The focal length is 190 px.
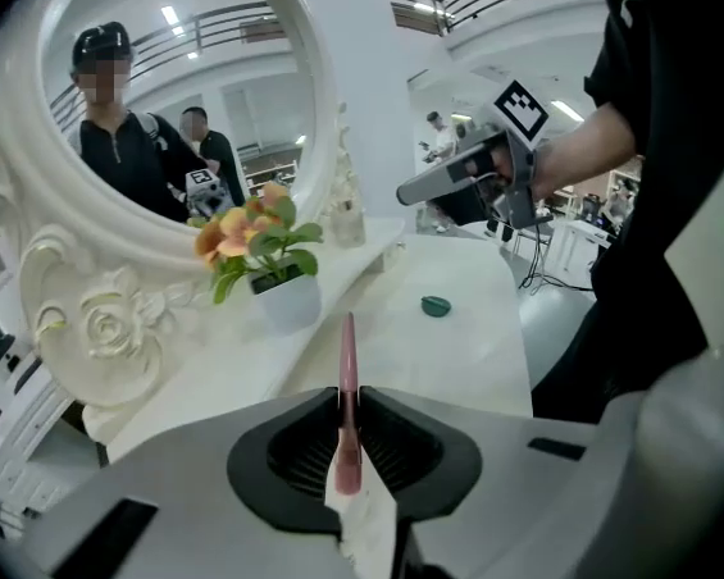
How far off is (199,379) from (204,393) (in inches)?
0.96

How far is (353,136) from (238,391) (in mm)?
849

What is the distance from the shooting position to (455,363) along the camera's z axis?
258 mm

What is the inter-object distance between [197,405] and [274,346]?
0.340 ft

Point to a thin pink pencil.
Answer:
(346, 354)

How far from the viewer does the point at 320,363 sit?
28.2 centimetres

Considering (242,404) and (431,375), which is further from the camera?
(431,375)

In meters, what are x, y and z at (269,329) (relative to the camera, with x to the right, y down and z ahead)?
(-0.114, 0.050, 0.220)

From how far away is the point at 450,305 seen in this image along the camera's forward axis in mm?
345

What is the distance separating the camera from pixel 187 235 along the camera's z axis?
15.5 cm

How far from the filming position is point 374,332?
0.327m

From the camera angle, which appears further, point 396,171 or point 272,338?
point 396,171

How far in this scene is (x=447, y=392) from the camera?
0.736ft

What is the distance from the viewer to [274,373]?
0.169 metres

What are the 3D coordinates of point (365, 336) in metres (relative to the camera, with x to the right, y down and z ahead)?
(0.007, 0.079, 0.321)

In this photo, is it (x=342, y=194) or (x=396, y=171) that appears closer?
(x=342, y=194)

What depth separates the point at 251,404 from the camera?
14.1 cm

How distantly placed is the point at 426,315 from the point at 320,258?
23.1 cm
